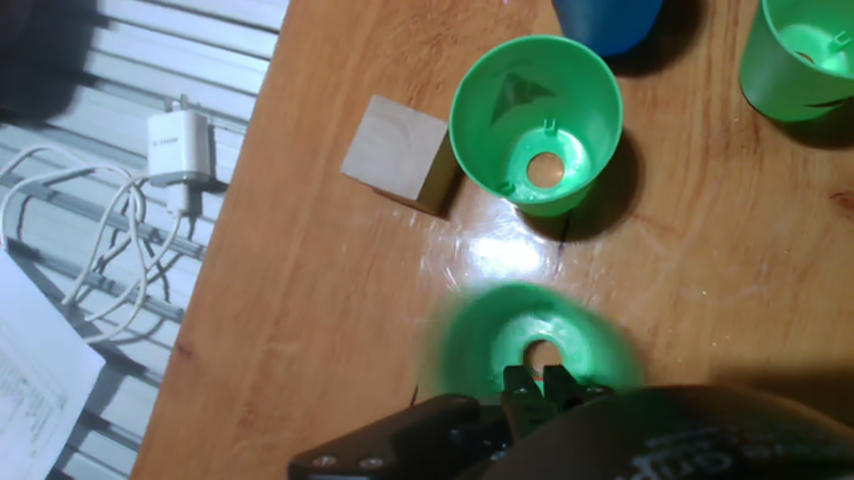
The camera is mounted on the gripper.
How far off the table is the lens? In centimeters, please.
35.5 centimeters
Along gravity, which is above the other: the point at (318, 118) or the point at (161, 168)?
the point at (161, 168)
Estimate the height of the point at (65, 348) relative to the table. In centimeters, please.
1.6 centimeters
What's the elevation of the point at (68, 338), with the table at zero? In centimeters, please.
1.7 centimeters
